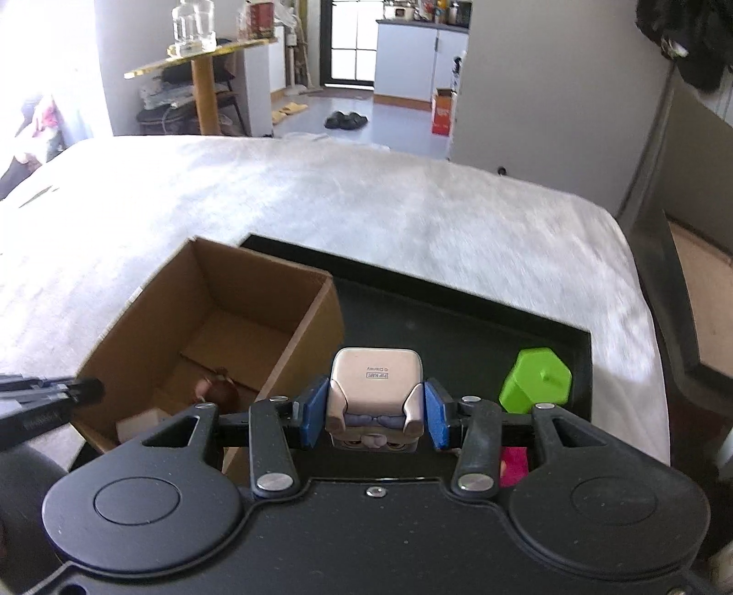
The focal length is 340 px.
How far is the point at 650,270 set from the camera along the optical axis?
19.32 inches

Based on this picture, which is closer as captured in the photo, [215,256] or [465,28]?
[215,256]

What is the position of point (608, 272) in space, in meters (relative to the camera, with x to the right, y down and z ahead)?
(0.354, -0.043, 0.434)

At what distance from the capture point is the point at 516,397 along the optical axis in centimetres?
26.8

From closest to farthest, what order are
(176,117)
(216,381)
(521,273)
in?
(216,381) → (521,273) → (176,117)

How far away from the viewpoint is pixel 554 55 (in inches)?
39.82

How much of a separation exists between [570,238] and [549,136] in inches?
44.34

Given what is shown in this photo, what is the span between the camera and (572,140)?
1.251m

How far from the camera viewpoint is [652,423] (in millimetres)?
264

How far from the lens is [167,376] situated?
0.941ft

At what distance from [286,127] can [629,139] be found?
203.7 cm

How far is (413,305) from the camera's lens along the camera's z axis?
37.2cm

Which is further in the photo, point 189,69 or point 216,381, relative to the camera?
point 189,69

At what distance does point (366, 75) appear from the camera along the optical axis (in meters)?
2.762

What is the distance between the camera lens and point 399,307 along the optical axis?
369mm

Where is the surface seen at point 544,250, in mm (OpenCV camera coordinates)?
(255, -77, 470)

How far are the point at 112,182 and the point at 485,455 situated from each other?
36.46 inches

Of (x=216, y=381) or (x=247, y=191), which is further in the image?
(x=247, y=191)

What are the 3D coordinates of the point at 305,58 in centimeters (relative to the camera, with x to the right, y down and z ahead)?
(-68.8, -234.8, 265.4)

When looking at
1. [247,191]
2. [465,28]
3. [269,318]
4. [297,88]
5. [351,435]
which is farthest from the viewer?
[297,88]

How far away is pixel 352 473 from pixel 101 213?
2.261 feet

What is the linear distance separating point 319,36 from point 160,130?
2208mm

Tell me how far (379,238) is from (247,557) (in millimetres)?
459
